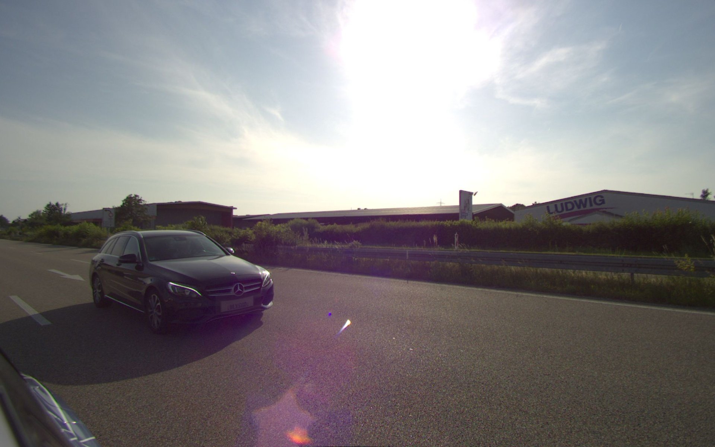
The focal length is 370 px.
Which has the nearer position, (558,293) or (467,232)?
(558,293)

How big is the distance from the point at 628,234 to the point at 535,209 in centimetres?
2420

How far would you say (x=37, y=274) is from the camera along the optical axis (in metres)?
13.1

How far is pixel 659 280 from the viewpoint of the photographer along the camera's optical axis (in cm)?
803

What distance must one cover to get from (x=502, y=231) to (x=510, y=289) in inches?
958

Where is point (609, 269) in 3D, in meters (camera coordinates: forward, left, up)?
(8.07, -5.60, -1.00)

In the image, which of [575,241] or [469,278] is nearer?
[469,278]

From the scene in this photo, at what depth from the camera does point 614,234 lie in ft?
84.3

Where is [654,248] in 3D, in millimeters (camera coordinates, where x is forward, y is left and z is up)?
(24205, -19723, -1658)

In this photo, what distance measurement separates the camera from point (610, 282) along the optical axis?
8113 millimetres

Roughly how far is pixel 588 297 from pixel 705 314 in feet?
5.70

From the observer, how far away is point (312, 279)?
1073 cm

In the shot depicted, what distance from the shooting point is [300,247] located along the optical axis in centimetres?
1530

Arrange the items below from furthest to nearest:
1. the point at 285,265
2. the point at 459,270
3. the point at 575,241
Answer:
the point at 575,241 > the point at 285,265 > the point at 459,270

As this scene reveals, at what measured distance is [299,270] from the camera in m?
13.0

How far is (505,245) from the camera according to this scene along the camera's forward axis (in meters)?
31.2

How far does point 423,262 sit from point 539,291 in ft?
12.4

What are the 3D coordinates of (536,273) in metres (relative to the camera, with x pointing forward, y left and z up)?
(9.17, -4.56, -1.23)

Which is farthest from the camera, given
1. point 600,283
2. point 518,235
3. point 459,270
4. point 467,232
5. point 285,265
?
point 467,232

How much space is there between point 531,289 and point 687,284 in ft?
9.14

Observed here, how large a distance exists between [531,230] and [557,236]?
1.86 metres

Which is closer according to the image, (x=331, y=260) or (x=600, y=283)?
(x=600, y=283)

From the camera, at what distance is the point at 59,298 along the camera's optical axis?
8253 millimetres
